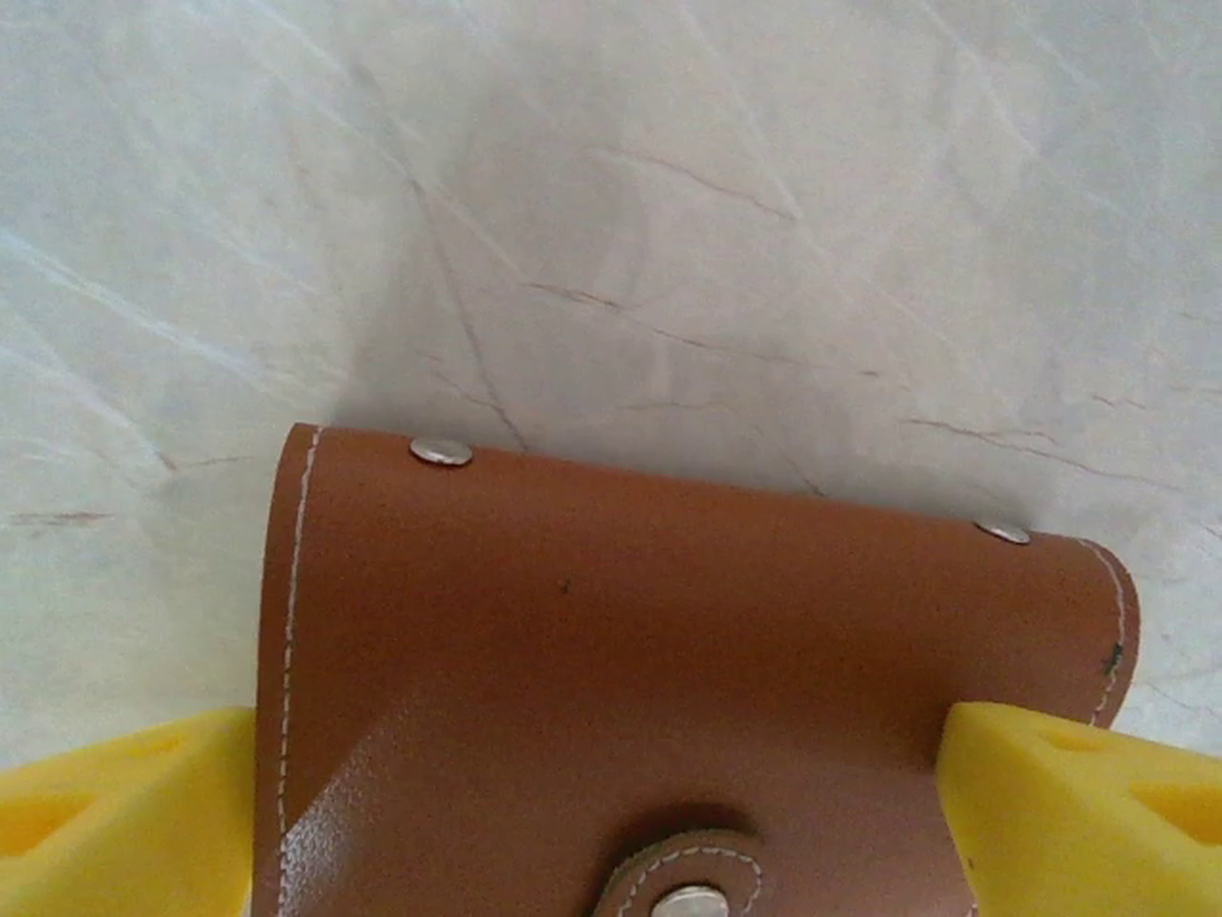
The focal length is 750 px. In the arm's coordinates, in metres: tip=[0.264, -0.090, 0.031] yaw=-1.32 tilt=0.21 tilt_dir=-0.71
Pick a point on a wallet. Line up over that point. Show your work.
Wallet: at (669, 631)
Going straight down, the gripper lands at: (606, 744)
Gap right in the picture ~ 0.006 m
Gap up in the picture ~ 0.019 m
Picture right, in the arm's axes = (cos(yaw), sin(yaw)) = (cos(-1.32), sin(-1.32)) = (0.248, -0.969)
Picture up, in the arm's axes = (-sin(yaw), cos(yaw)) = (0.969, 0.248)
Move = gap right * picture right + gap up * picture up = 0.006 * (0.248, -0.969) + 0.019 * (0.969, 0.248) = (0.020, -0.001) m
Target = tip + move = (0.264, -0.090) + (0.020, -0.001) = (0.284, -0.091) m
Length of the move = sqrt(0.020**2 + (-0.001)**2) = 0.02002 m
Lined up already (within 0.02 m)? 0.02002 >= 0.02, so no
